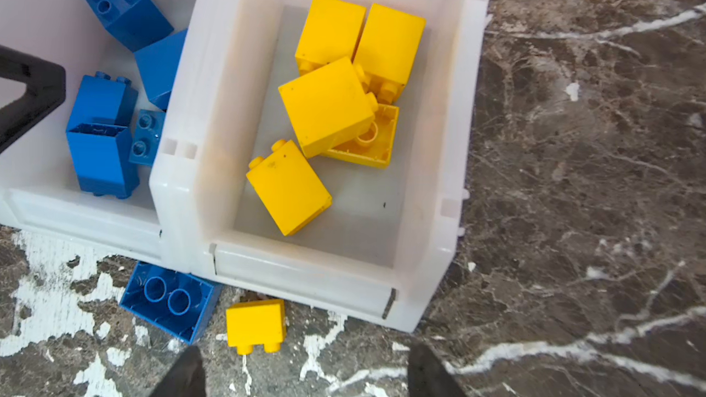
Input: Which direction, left or right, do you sweep the blue lego at (122, 5) to get it farther from the gripper, as the camera sees it?
Output: left
Input: Looking through the camera, which side of the small yellow lego at (392, 33) does the blue lego at (122, 5) not sit on, right or left?
Output: right
